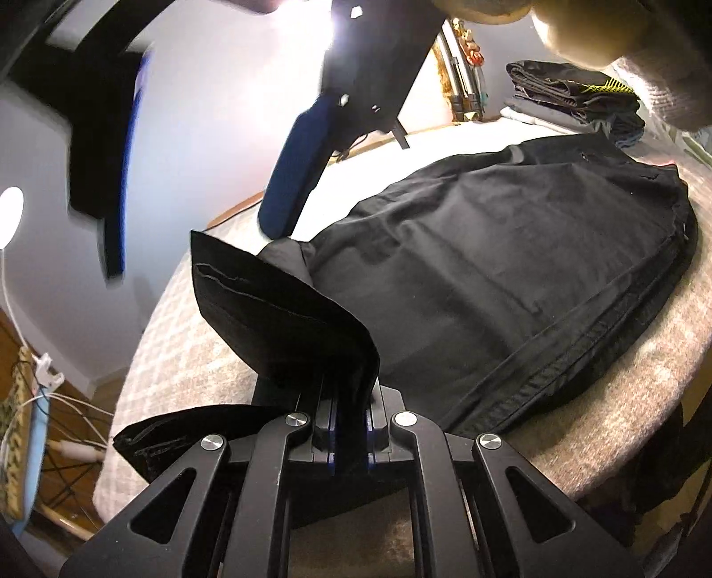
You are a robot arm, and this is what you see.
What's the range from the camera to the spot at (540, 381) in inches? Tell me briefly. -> That's 3.8 inches.
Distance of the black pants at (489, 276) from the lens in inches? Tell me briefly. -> Its depth is about 6.1 inches.
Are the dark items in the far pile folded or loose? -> Folded and stacked
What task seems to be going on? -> Folding clothes
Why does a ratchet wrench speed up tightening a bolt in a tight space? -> It turns the bolt in one direction and swings back freely, so it needn't be lifted off and refitted.
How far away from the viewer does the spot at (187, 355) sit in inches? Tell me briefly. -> The spot at (187, 355) sits about 8.6 inches away.
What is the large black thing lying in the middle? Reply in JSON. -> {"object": "black garment"}
